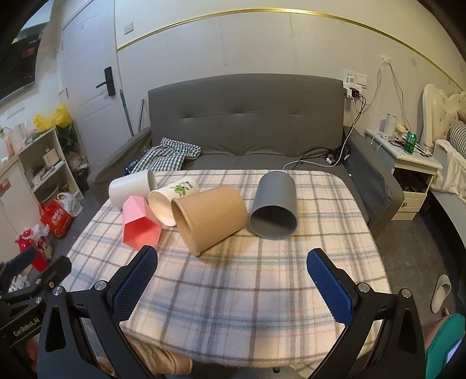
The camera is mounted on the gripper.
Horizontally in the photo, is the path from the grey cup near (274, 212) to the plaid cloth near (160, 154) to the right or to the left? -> left
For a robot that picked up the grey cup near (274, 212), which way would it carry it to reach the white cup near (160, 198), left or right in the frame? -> left
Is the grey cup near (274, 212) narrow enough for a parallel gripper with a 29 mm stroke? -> no
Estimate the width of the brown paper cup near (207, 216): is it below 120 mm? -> yes
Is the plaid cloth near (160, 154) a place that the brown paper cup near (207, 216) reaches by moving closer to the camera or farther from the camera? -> farther
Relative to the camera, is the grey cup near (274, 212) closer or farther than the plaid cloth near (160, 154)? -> closer
